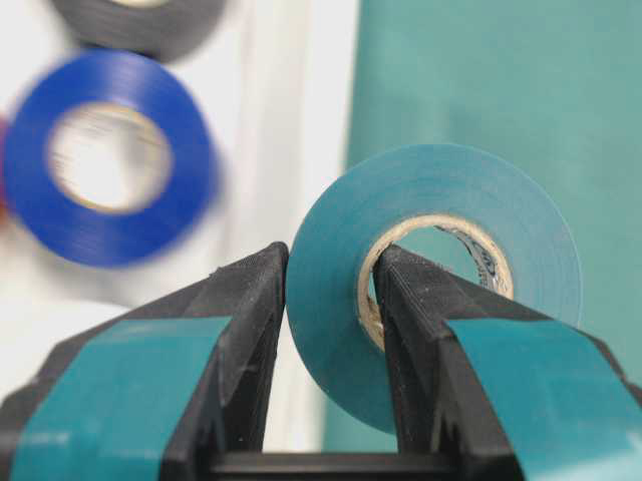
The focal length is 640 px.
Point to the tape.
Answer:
[521,235]

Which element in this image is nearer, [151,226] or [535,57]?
[151,226]

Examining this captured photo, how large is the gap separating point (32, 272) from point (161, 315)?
0.148 metres

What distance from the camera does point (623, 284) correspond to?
0.243m

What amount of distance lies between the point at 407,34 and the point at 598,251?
0.110 m

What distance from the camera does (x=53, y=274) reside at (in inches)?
9.30

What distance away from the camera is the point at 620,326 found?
242mm

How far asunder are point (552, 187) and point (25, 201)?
0.190 m

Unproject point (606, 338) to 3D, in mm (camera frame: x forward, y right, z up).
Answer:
(241, 109, -39)

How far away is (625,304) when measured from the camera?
24.3 cm

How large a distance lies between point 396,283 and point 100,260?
0.135 m

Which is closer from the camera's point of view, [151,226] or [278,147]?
[151,226]

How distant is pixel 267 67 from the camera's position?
249 millimetres

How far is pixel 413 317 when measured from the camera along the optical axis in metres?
0.099

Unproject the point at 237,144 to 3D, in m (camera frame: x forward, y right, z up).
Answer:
(0.245, -0.028, 0.033)

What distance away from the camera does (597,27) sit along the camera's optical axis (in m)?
0.256

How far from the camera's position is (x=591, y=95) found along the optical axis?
252 millimetres

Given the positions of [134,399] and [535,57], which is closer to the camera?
[134,399]
